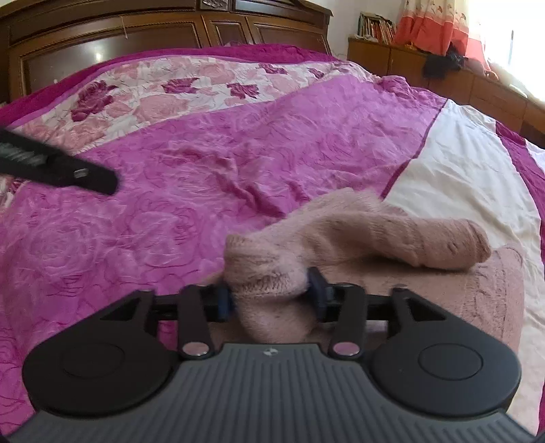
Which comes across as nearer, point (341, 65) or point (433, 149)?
point (433, 149)

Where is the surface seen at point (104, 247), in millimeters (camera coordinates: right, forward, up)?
(-164, 209, -34)

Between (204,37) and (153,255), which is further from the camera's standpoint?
(204,37)

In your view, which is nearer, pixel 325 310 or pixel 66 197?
pixel 325 310

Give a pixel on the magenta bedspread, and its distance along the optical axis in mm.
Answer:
(170, 163), 347 mm

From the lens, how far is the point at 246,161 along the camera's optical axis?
0.342 metres

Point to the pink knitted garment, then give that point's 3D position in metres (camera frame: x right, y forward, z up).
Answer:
[358, 234], at (0.051, 0.145, -0.013)

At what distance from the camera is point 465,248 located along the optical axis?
0.141 metres

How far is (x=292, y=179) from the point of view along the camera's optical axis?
309 millimetres

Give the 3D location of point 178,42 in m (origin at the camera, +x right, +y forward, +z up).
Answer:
(-0.348, 0.751, 0.640)

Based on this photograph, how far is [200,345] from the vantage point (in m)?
0.058

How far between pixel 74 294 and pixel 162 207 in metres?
0.138

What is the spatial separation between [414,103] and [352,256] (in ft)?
3.045

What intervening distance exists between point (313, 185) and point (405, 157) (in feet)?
0.654

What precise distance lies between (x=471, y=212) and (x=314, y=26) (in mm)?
1692

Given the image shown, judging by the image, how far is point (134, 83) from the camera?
1.581 feet

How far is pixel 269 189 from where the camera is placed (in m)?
0.291

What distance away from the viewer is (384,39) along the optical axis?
1.843 meters

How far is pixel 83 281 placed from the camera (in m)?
0.176
